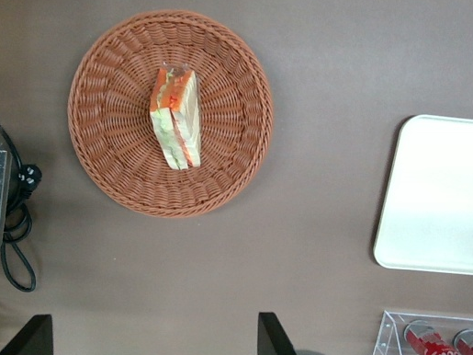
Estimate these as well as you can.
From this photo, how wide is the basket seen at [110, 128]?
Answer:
291 mm
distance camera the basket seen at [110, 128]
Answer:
550 mm
